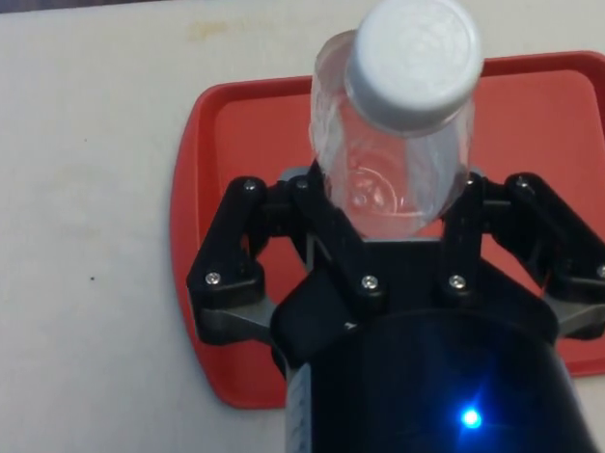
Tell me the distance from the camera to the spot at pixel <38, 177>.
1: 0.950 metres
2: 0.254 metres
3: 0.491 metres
3
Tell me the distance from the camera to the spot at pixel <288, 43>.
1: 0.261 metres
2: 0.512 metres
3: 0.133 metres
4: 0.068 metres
2
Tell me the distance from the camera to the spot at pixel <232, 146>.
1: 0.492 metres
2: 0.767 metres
1
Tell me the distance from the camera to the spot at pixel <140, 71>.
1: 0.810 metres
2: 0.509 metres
2
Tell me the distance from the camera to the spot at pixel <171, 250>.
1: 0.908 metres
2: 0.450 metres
2
